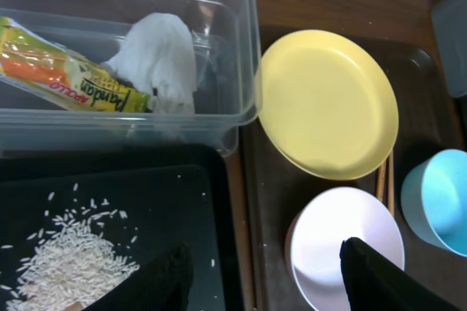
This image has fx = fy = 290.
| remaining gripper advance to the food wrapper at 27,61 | 172 mm |
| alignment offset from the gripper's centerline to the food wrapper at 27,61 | Left by 195 mm, up by 37 mm |
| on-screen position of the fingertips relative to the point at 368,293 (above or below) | Above |
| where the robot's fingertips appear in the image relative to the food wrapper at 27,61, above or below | Below |
